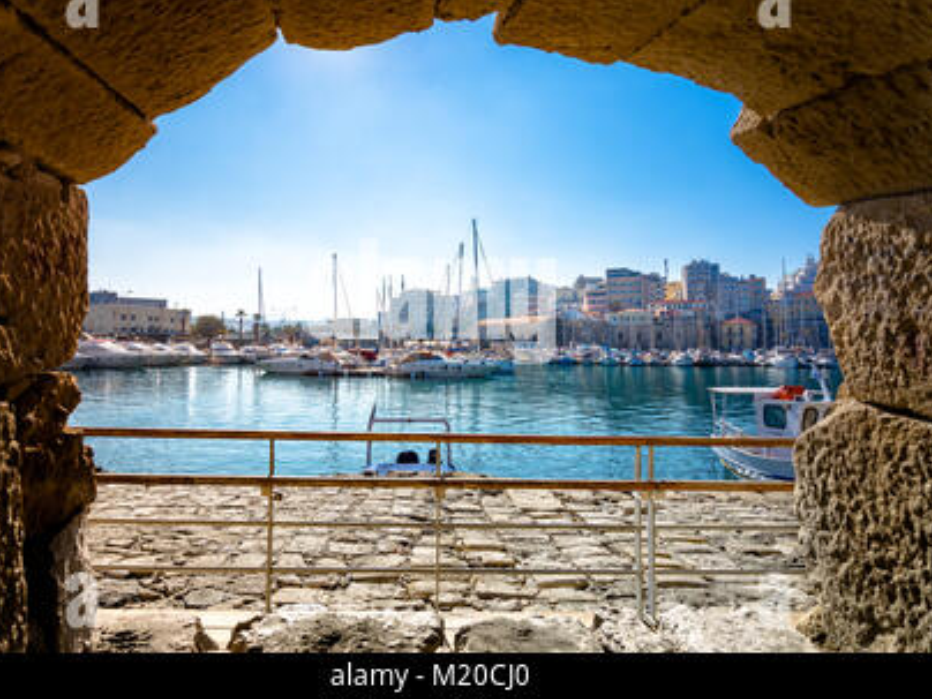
- the spot at pixel 866,102 depth estimate: 2.65 m
- the horizontal railing bar seen at 397,434 depth estimate: 3.47 m
- the spot at pixel 42,550 depth estimate: 2.75 m
- the metal railing seen at 448,483 depth estimate: 3.44 m
- the spot at pixel 47,455 depth estimate: 2.76 m
- the spot at pixel 810,536 depth estimate: 2.86 m
- distance the metal railing seen at 448,483 to the horizontal railing bar seen at 397,434: 0.39 m
- real distance the spot at pixel 47,455 to the spot at pixel 42,550: 0.42 m
